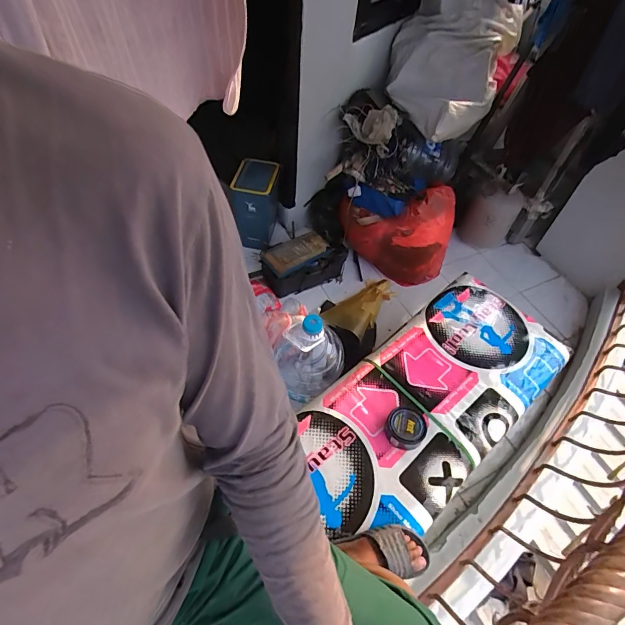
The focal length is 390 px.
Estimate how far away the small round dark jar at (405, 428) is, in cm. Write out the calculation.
Opposite edges: (406, 407), (406, 450)
Real span: about 12.0 cm
Apparent span = 450 - 407 = 43 px
Distance from the camera = focal length * real span / apparent span = 390 * 12.0 / 43 = 108.8 cm
